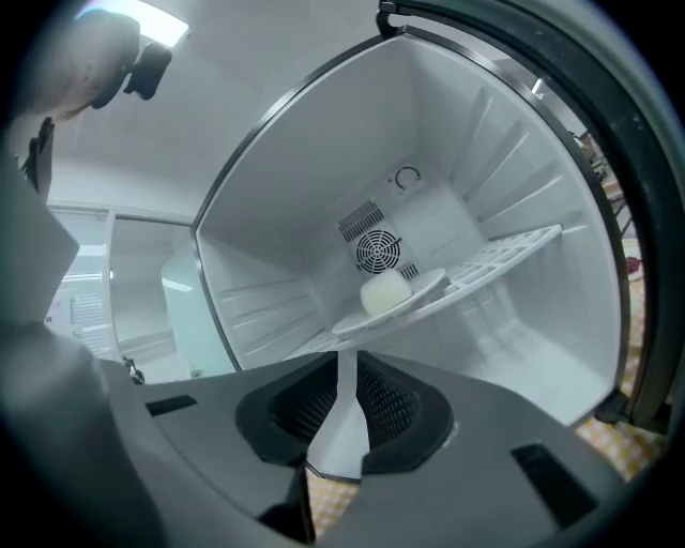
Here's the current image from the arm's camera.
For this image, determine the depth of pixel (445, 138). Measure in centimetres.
15.4 cm
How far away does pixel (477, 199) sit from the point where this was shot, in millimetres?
178 mm
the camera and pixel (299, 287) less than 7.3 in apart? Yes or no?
no
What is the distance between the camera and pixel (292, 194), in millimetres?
240 mm
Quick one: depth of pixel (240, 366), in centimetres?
17.5 cm
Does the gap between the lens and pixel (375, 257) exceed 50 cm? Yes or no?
no
